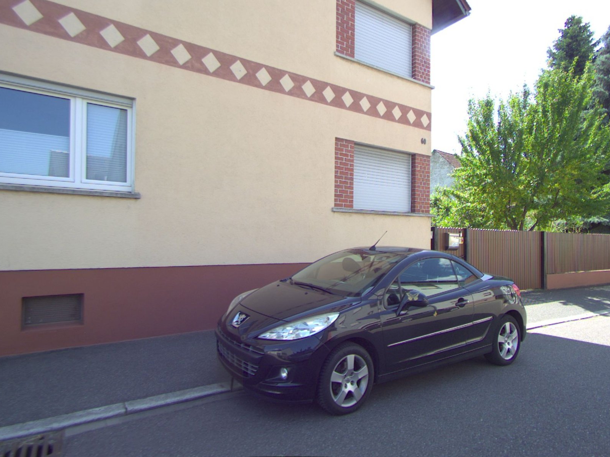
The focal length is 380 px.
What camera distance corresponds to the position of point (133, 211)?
16.7 ft

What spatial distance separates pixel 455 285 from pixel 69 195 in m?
4.77

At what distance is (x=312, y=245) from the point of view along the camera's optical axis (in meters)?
6.80

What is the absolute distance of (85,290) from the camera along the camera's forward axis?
4.68 meters

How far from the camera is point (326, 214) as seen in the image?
6961 millimetres

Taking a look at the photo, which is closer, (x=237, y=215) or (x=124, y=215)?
(x=124, y=215)

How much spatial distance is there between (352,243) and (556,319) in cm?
407

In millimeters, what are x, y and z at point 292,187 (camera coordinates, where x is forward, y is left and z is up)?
(6552, 225, 694)

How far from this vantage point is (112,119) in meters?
5.10

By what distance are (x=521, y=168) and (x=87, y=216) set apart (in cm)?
1265

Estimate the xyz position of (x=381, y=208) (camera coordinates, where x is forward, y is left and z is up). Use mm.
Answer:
(7864, -1570, 400)

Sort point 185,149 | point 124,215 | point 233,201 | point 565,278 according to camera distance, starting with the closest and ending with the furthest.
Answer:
point 124,215 < point 185,149 < point 233,201 < point 565,278

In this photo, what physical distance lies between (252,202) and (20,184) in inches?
121

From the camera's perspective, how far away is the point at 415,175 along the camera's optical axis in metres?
8.44

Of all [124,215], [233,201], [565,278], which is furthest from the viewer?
[565,278]

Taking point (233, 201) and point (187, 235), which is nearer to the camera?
point (187, 235)

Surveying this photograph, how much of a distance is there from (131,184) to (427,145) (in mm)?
6381

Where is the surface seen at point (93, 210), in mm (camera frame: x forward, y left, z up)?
(4785, 2751, 231)

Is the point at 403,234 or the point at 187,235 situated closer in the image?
the point at 187,235

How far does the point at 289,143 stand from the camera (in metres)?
6.50

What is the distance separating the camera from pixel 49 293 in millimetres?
4597

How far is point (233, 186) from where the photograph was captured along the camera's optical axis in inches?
231

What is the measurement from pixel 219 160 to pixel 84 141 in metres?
1.82
